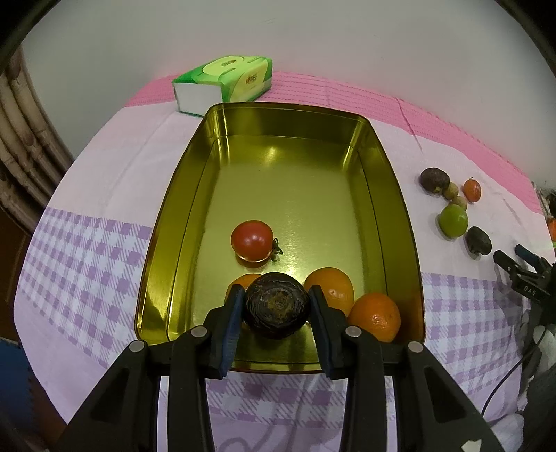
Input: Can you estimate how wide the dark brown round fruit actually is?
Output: ~3.6 cm.
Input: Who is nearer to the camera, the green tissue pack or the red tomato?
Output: The red tomato.
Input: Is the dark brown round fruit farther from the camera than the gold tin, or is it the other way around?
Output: The gold tin.
